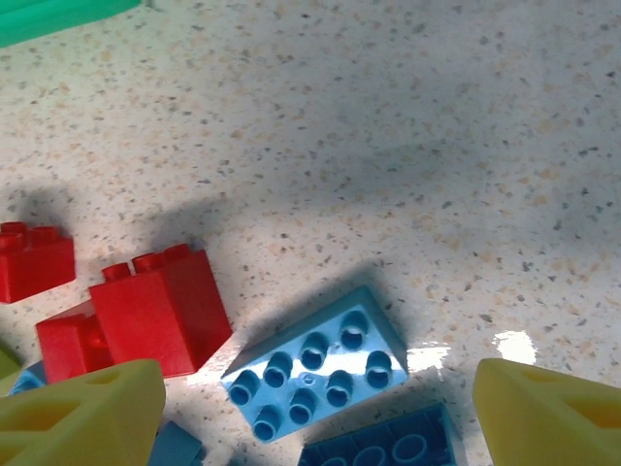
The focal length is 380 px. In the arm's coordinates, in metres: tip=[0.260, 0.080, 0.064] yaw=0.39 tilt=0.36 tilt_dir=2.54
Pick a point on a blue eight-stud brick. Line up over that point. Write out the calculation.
Blue eight-stud brick: pixel (315, 364)
Spot straight below the gripper: (338, 322)
Offset right in the picture ≈ -0.008 m
Offset up in the picture ≈ -0.015 m
Picture right, in the arm's axes = (cos(yaw), sin(yaw)) = (cos(0.39), sin(0.39)) = (0.925, 0.380)
Picture up, in the arm's axes = (-sin(yaw), cos(yaw)) = (-0.380, 0.925)
Move = offset right × picture right + offset up × picture up = -0.008 × (0.925, 0.380) + (-0.015) × (-0.380, 0.925) = (-0.002, -0.017) m
Goal = tip + move = (0.260, 0.080) + (-0.002, -0.017) = (0.258, 0.063) m
Distance to move = √((-0.002)² + (-0.017)²) = 0.017 m
Lined up to begin with (within 0.02 m)? 0.017 < 0.02, so yes
